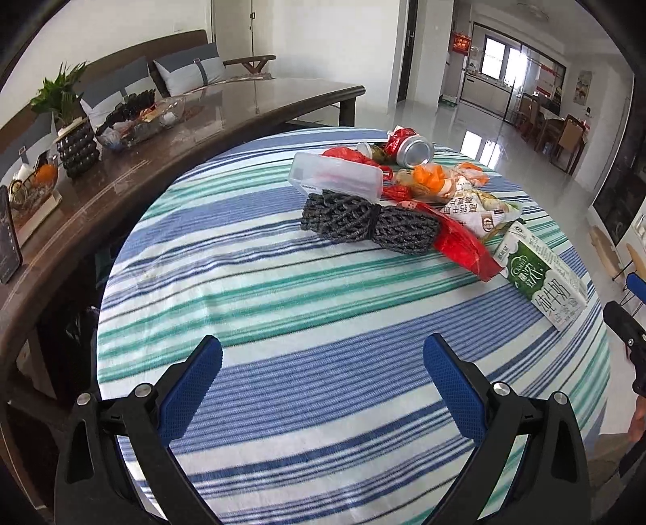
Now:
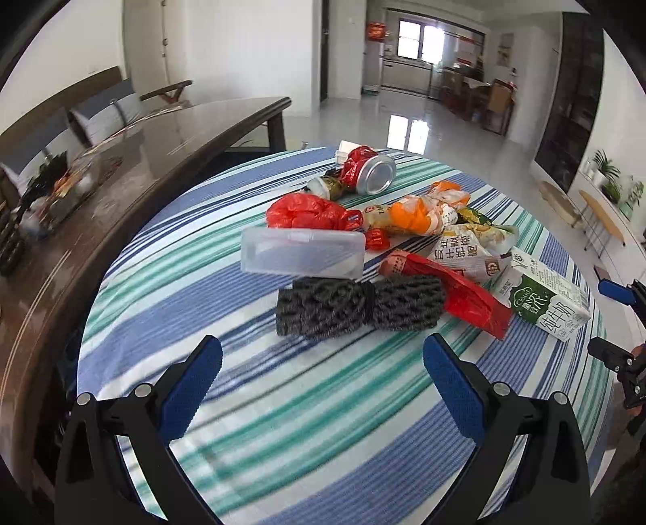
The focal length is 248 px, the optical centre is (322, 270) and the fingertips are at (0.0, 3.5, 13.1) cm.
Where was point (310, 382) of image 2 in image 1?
[313, 268]
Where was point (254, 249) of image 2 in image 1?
[299, 172]
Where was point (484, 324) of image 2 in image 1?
[471, 265]
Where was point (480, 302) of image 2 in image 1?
[470, 246]
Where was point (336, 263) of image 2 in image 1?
[359, 190]
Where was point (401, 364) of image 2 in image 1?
[392, 278]
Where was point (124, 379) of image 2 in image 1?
[167, 245]
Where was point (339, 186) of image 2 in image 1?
[382, 153]
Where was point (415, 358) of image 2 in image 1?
[405, 278]
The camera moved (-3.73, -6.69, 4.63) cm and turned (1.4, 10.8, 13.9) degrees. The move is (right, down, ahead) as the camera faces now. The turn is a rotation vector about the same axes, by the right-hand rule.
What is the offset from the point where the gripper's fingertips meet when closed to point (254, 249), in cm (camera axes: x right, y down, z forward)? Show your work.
In image 1: (299, 172)
Lens distortion: too large to triangulate
Depth ≈ 17.7 cm
Right of the camera ≈ -5.0 cm
Down from the camera ≈ -1.6 cm
From the fingertips = (right, down, depth) - fingertips = (-5.0, -1.6, 17.7) - (0.0, 3.5, 13.1) = (-5.0, -5.1, 4.6) cm
If I closed now, would that point be between the fingertips? no
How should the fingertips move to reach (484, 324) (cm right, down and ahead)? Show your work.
In image 1: (471, 265)
Lens distortion: too large to triangulate
Depth ≈ 16.2 cm
Right of the camera ≈ 12.8 cm
Down from the camera ≈ 4.2 cm
From the fingertips = (right, down, depth) - fingertips = (12.8, 4.2, 16.2) - (0.0, 3.5, 13.1) = (12.8, 0.7, 3.1) cm
If I closed now, would that point be between the fingertips? no
